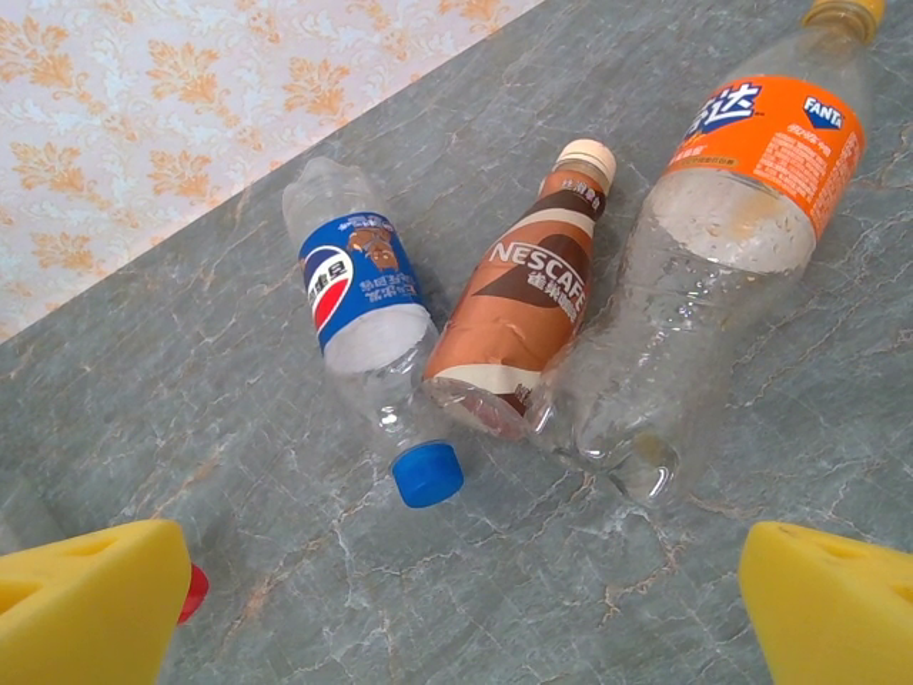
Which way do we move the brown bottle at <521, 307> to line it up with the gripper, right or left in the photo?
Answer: left
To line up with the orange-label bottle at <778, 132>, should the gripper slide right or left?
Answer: right
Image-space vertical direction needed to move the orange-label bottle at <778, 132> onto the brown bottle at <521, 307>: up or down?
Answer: down
